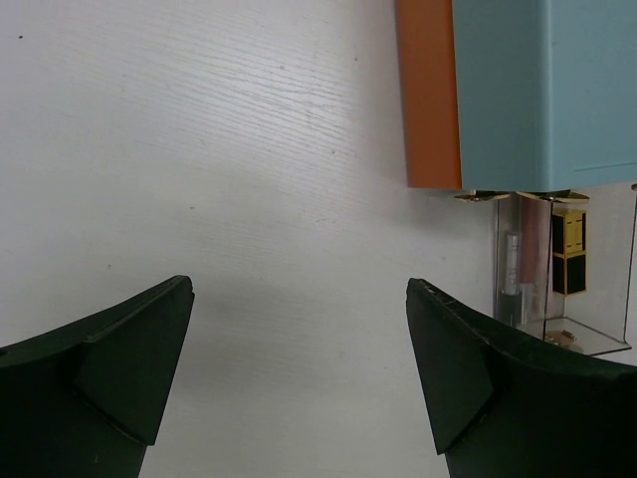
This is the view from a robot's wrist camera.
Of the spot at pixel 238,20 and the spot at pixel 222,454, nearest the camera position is the spot at pixel 238,20.
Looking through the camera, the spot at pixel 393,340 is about 342 mm away.
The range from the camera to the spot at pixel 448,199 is 333 mm.
